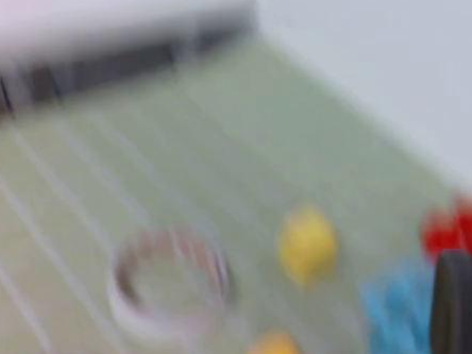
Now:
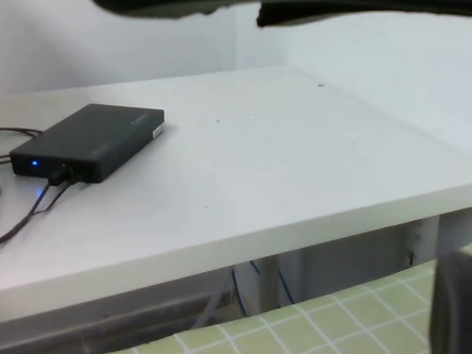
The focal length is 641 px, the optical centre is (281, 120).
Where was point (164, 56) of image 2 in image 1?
out of view
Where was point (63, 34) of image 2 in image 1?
out of view
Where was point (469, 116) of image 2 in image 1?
out of view
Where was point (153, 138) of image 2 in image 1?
out of view
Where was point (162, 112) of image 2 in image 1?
out of view
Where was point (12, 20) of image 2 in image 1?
out of view
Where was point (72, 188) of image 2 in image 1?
out of view
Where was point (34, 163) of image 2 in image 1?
out of view
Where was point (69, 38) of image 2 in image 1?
out of view
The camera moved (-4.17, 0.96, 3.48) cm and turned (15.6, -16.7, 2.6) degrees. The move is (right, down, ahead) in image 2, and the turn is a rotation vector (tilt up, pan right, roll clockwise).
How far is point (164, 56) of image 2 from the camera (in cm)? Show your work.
Match in image 1: out of view, so can't triangulate
Depth: about 118.1 cm
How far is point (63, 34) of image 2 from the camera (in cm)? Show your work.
Match in image 1: out of view, so can't triangulate
Depth: about 107.7 cm
